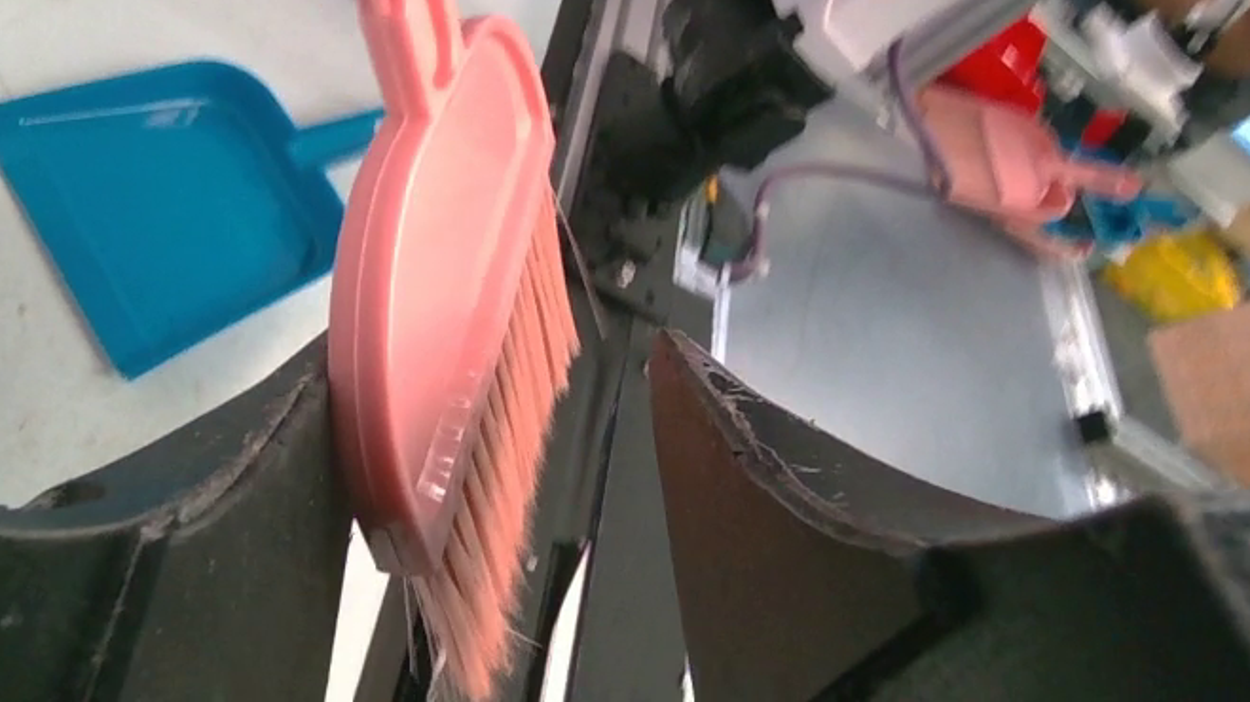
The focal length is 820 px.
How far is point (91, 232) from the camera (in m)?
0.324
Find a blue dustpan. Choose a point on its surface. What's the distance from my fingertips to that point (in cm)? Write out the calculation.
Where the fingertips would meet: pixel (515, 347), depth ≈ 14.9 cm
Blue dustpan: pixel (160, 162), depth ≈ 35.4 cm
Ahead = object depth - fingertip depth = 35.4 - 14.9 = 20.5 cm
Right of the fingertips ≈ -15.7 cm
Down from the fingertips ≈ -5.6 cm
Total distance = √(ahead² + right² + down²) = √(20.5² + (-15.7)² + (-5.6)²) = 26.4 cm
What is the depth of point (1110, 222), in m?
0.819
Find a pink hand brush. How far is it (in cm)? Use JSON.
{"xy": [456, 346], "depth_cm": 13.4}
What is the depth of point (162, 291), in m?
0.327
